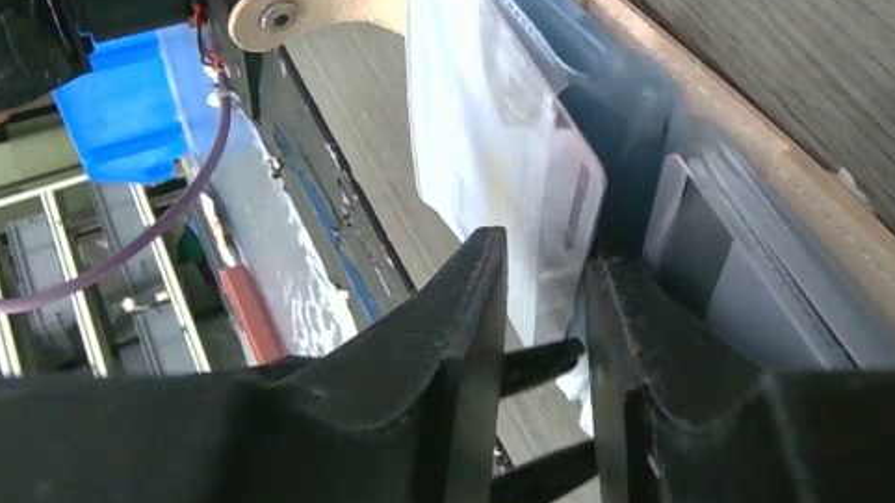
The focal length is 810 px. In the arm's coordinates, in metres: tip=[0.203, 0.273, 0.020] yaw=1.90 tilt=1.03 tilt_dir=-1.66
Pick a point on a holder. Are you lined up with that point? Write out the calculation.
Holder: pixel (749, 251)
Going straight down, the gripper lands at: (542, 244)
Offset right in the picture ≈ 0.046 m
Offset up in the picture ≈ 0.027 m
Picture right, in the arm's axes = (cos(yaw), sin(yaw)) = (cos(1.90), sin(1.90)) = (-0.323, 0.946)
Picture up, in the arm's axes = (-sin(yaw), cos(yaw)) = (-0.946, -0.323)
Move = offset right × picture right + offset up × picture up = 0.046 × (-0.323, 0.946) + 0.027 × (-0.946, -0.323) = (-0.040, 0.035) m
Goal = tip + move = (0.203, 0.273) + (-0.040, 0.035) = (0.163, 0.308) m
Distance to move = √((-0.040)² + 0.035²) = 0.053 m
Lined up (within 0.02 m)? 0.053 ≥ 0.02, so no
